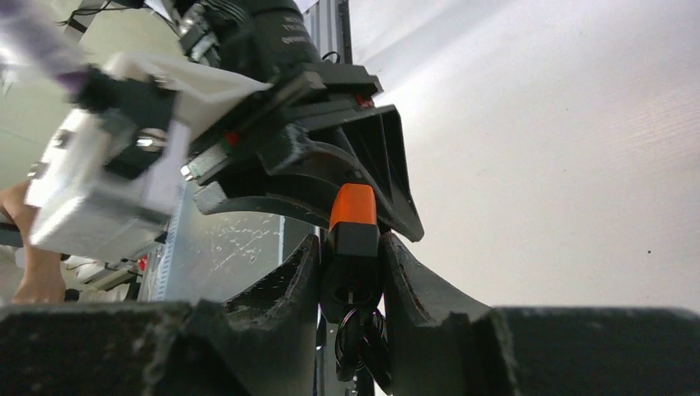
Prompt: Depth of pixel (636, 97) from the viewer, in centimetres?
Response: 31.2 centimetres.

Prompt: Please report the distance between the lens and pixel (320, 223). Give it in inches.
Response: 7.9 inches.

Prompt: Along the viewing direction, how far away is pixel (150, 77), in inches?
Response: 3.9 inches.

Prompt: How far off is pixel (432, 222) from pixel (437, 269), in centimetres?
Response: 5.3 centimetres.

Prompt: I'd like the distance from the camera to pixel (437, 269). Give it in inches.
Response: 14.6 inches.

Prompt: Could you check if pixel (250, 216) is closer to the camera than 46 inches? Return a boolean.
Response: True

